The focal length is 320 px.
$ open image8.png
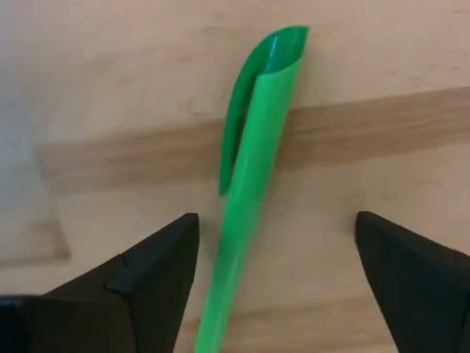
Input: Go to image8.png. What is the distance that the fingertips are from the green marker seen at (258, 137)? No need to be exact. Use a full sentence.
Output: The distance separating the green marker seen at (258, 137) from the fingertips is 3 cm.
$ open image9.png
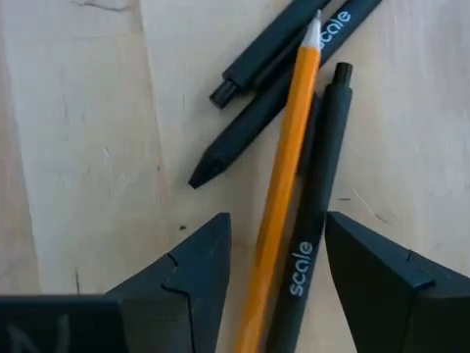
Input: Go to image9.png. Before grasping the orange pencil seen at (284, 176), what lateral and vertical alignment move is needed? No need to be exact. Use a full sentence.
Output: To face the orange pencil seen at (284, 176) head-on, the hand should translate 0 cm left and 2 cm up.
